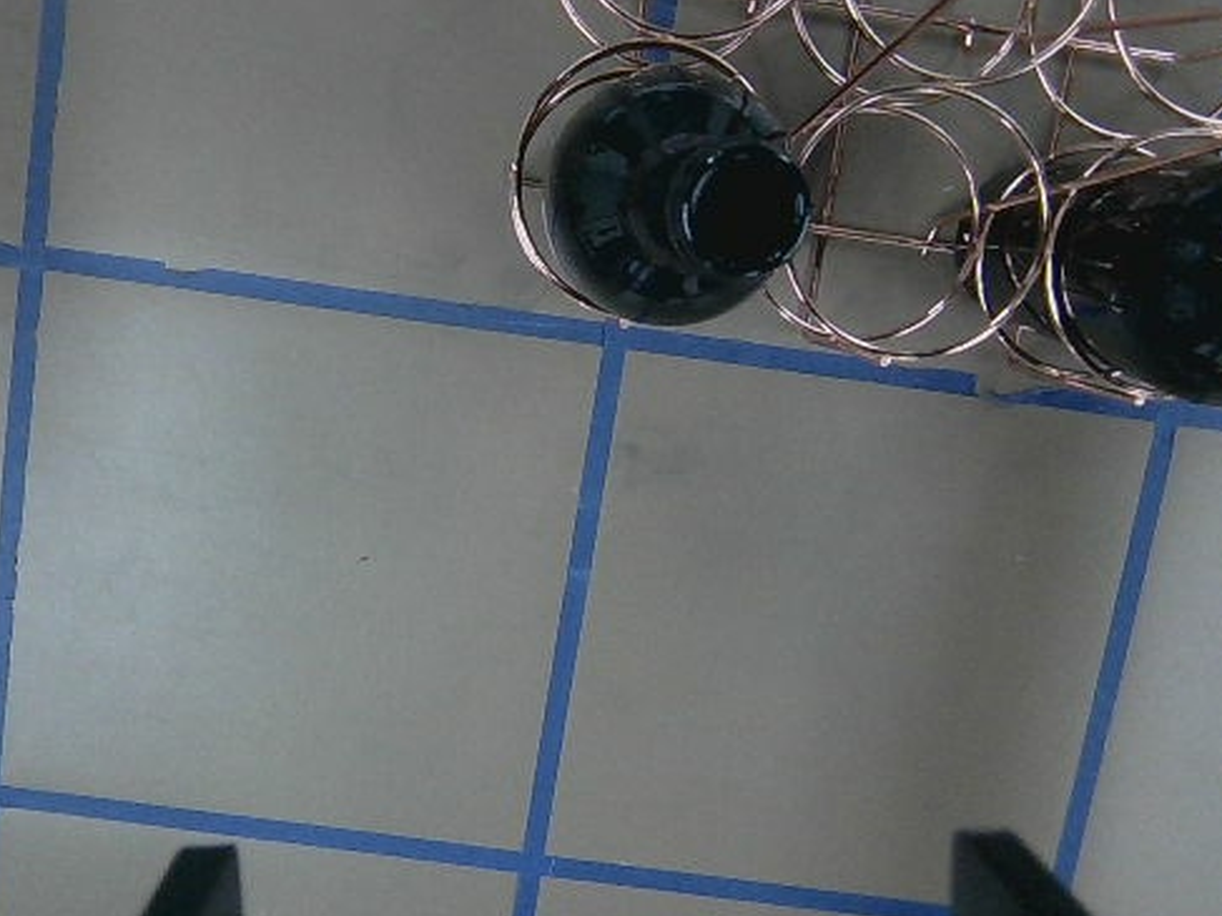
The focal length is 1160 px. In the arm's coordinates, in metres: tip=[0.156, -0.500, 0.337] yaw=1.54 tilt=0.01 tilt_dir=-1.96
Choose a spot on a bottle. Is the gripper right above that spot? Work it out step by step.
Bottle: pixel (678, 197)
Going straight down, the gripper lands at: (537, 498)
Gap right in the picture ~ 0.024 m
Gap up in the picture ~ 0.099 m
Picture right, in the arm's axes = (cos(yaw), sin(yaw)) = (cos(1.54), sin(1.54)) = (0.031, 1.000)
Picture up, in the arm's axes = (-sin(yaw), cos(yaw)) = (-1.000, 0.031)
Move = gap right * picture right + gap up * picture up = 0.024 * (0.031, 1.000) + 0.099 * (-1.000, 0.031) = (-0.098, 0.027) m
New position = tip + move = (0.156, -0.500) + (-0.098, 0.027) = (0.058, -0.473) m
Length of the move = sqrt((-0.098)**2 + 0.027**2) = 0.102 m
Lined up (within 0.02 m)? 0.102 >= 0.02, so no
